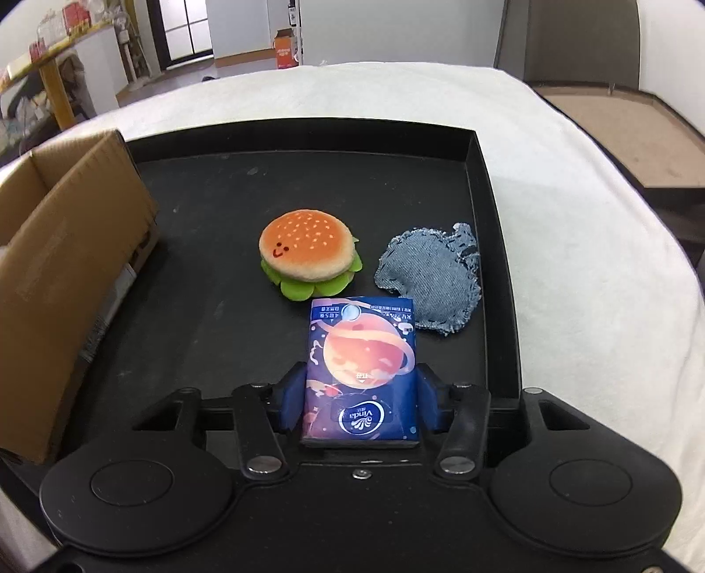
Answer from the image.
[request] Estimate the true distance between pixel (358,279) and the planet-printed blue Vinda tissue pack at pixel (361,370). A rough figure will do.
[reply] roughly 3 in
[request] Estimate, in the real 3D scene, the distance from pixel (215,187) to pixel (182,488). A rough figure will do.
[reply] roughly 10 in
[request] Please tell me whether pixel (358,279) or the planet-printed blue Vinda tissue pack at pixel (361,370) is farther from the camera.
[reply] pixel (358,279)
